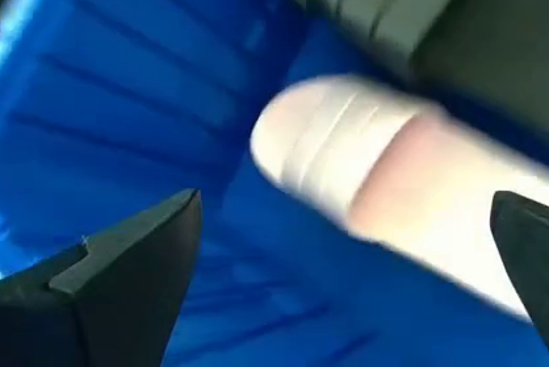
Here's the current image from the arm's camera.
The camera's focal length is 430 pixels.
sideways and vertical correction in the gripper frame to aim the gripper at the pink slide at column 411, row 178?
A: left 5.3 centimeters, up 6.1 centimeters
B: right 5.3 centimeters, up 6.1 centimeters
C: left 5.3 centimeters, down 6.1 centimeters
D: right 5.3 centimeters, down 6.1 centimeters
D: right 5.3 centimeters, down 6.1 centimeters

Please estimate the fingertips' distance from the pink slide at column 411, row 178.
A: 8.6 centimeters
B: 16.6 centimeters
B: 16.6 centimeters

